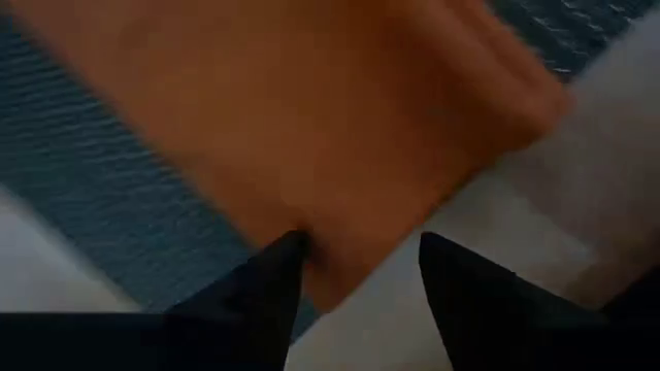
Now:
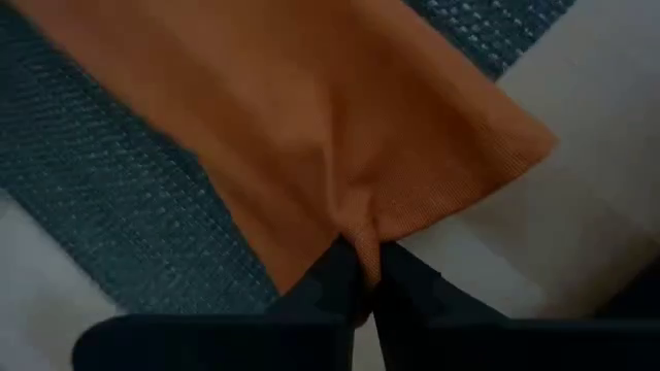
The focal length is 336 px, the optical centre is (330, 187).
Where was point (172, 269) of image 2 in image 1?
[170, 242]
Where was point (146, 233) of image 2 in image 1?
[138, 204]
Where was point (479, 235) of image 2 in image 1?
[526, 188]
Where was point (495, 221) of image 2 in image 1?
[548, 169]
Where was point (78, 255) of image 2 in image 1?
[71, 231]
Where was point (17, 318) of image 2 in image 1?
[21, 298]
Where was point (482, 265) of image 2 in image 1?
[530, 224]
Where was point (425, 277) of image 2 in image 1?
on the gripper
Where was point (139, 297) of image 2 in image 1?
[139, 273]
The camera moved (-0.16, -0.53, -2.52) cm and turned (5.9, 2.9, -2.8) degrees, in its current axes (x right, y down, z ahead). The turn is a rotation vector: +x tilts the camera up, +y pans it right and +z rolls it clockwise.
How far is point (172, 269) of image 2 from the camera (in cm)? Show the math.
In image 1: (170, 242)
Lens distortion: small
With the camera's turn undone = (170, 242) rotated by (-5.9, -2.9, 2.8) degrees = (141, 271)
Disparity in x = 141 - 172 = -31 px
Pixels from centre = 141 - 330 = -189 px
Depth = (focal length × move right - pixels from centre × move ahead) / disparity = (336 × (-0.16) - (-189) × (-2.52)) / (-31) = (-53.76 - 476.28) / (-31) = -530.04 / (-31) = 17.1 cm
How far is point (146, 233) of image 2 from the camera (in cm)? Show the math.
In image 1: (138, 204)
Lens distortion: small
With the camera's turn undone = (138, 204) rotated by (-5.9, -2.9, 2.8) degrees = (111, 230)
Disparity in x = 111 - 146 = -35 px
Pixels from centre = 111 - 330 = -219 px
Depth = (focal length × move right - pixels from centre × move ahead) / disparity = (336 × (-0.16) - (-219) × (-2.52)) / (-35) = (-53.76 - 551.88) / (-35) = -605.64 / (-35) = 17.3 cm
